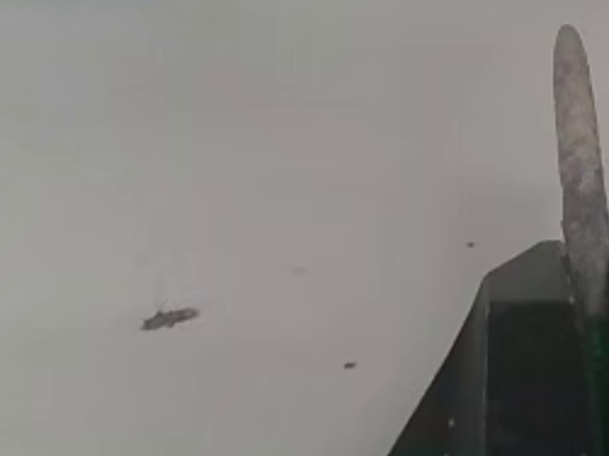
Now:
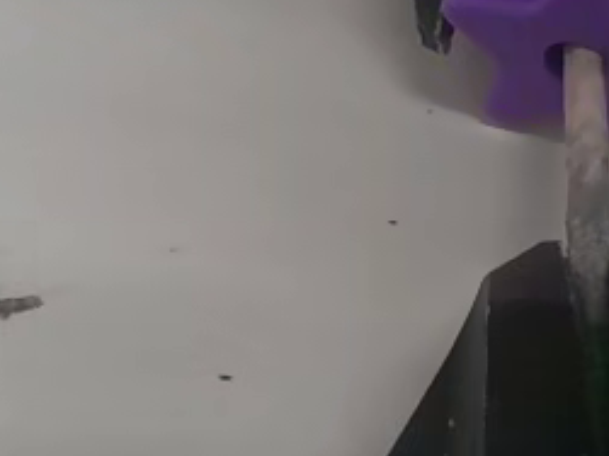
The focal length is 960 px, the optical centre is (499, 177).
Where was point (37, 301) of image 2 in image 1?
[194, 313]
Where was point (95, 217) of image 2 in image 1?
[232, 249]
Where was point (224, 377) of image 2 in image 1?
[348, 368]
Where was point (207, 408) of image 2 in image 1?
[335, 389]
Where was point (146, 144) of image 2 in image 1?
[267, 193]
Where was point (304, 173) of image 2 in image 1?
[394, 211]
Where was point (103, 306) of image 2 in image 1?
[245, 316]
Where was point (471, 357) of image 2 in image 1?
on the gripper
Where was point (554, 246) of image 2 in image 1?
on the gripper
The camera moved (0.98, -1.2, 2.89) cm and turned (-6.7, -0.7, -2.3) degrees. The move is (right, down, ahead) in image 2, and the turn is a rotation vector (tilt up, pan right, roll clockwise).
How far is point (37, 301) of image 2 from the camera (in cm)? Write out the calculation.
Same point in image 1: (194, 313)
Lens distortion: small
With the camera's turn undone = (194, 313) rotated by (6.7, 0.7, 2.3) degrees = (207, 188)
Parallax in x = 207 - 37 = 170 px
Pixels from centre = 207 - 499 = -292 px
Depth = (focal length · move right - pixels from centre · move ahead) / parallax = (960 · 0.98 - (-292) · 2.89) / 170 = (940.8 - (-843.88)) / 170 = 1784.68 / 170 = 10.5 cm
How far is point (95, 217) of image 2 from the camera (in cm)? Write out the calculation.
Same point in image 1: (232, 249)
Lens distortion: small
With the camera's turn undone = (232, 249) rotated by (6.7, 0.7, 2.3) degrees = (245, 126)
Parallax in x = 245 - 95 = 150 px
Pixels from centre = 245 - 499 = -254 px
Depth = (focal length · move right - pixels from centre · move ahead) / parallax = (960 · 0.98 - (-254) · 2.89) / 150 = (940.8 - (-734.06)) / 150 = 1674.86 / 150 = 11.2 cm
